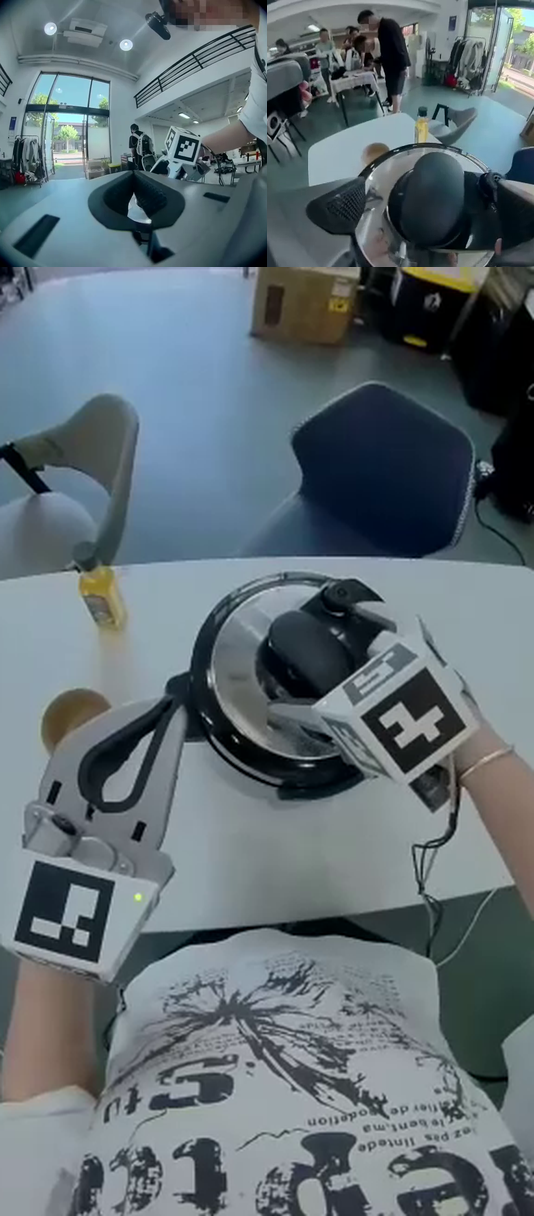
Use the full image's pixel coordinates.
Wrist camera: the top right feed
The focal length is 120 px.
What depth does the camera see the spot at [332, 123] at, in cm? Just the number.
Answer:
247.5
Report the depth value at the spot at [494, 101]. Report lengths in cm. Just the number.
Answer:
287.7
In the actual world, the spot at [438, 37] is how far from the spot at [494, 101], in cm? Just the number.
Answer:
352.8
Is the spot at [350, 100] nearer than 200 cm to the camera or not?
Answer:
no
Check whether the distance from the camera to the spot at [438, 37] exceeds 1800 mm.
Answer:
yes
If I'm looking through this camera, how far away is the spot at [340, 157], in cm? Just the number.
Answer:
63.5
